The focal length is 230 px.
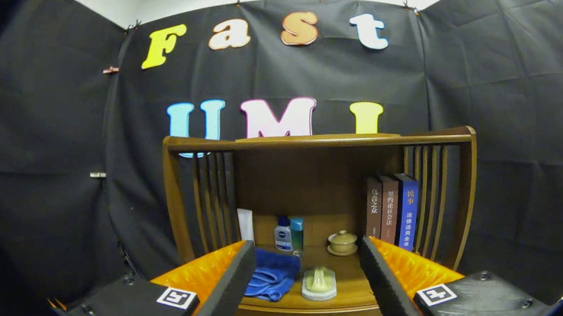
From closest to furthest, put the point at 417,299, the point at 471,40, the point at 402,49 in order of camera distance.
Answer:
the point at 417,299 < the point at 471,40 < the point at 402,49

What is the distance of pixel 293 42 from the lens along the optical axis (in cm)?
103.6

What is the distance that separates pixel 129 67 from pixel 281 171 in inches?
48.58

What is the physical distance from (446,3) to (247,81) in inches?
49.41

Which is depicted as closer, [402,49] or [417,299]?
[417,299]

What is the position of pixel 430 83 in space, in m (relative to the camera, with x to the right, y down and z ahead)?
(0.784, -0.455, 0.967)

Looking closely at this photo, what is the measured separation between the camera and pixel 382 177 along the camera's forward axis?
21.13 inches

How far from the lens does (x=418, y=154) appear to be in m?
0.52

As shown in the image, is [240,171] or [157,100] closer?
[240,171]

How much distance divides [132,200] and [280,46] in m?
1.26

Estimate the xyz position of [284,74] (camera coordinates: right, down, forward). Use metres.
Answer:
(0.007, -0.464, 1.035)

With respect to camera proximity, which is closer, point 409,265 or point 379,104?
point 409,265

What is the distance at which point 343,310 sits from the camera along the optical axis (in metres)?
0.34

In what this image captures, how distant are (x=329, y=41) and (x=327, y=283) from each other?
1.18 metres

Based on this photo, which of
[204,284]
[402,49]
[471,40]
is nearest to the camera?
[204,284]

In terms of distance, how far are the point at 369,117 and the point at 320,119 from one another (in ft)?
0.77

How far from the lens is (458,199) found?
1.052 ft

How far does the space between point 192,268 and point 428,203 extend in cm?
54.2

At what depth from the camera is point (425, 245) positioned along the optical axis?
0.44 metres

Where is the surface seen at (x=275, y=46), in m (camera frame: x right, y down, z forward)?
(-0.045, -0.654, 1.039)

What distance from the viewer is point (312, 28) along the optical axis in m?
1.03

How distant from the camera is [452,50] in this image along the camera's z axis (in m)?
0.79

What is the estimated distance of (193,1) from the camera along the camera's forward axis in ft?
3.67
